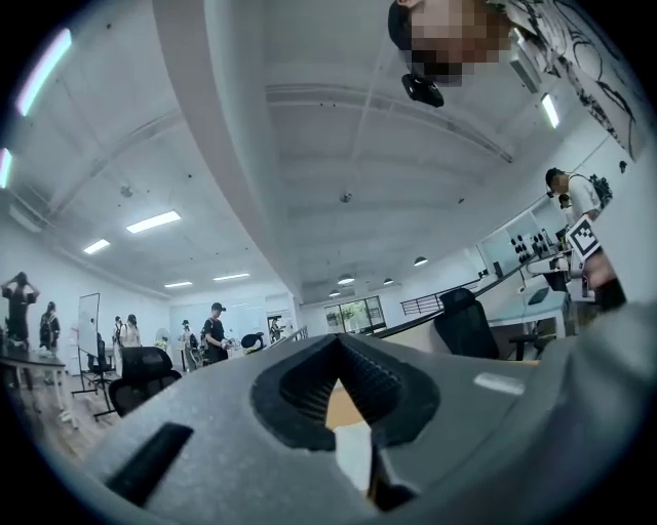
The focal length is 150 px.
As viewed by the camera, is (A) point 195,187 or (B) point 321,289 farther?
(B) point 321,289

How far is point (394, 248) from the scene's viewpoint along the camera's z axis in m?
6.133

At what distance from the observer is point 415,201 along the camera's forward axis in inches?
152.41

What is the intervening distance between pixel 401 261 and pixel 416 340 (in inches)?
243.23

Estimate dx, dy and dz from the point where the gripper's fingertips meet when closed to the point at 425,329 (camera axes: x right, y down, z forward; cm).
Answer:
(69.3, 48.6, 92.5)

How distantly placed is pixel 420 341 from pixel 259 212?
1666mm

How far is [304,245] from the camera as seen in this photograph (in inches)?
184.06

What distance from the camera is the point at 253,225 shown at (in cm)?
137.0

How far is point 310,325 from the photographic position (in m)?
5.963

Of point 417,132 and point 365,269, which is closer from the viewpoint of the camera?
point 417,132

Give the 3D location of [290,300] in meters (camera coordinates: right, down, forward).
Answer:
(-1.503, 1.413, 5.099)

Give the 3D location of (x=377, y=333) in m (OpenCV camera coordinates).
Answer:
(0.313, 0.540, 1.045)

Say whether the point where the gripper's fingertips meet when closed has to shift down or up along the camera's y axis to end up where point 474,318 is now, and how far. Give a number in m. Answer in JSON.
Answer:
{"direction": "down", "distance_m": 0.416}

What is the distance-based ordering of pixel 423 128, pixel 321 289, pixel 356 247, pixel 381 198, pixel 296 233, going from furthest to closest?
pixel 321 289 → pixel 356 247 → pixel 296 233 → pixel 381 198 → pixel 423 128

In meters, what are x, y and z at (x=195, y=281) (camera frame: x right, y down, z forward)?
(-4.866, 0.769, 4.376)

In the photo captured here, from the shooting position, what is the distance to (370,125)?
1885mm

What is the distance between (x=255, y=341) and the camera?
1.309m

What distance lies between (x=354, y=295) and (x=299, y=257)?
3.070 meters

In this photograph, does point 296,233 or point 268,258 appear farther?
point 296,233

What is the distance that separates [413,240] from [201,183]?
670.1 cm

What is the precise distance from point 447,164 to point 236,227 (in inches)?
201.16

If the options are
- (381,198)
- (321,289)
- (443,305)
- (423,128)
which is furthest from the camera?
(321,289)

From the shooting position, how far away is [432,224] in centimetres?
513.6

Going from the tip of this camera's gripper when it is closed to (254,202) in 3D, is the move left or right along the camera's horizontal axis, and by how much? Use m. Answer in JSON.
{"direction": "left", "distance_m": 0.641}

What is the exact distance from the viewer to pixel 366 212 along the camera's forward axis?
12.976 feet

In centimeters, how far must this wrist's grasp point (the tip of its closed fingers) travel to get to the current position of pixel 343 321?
648.8

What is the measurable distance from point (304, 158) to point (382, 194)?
200.3cm
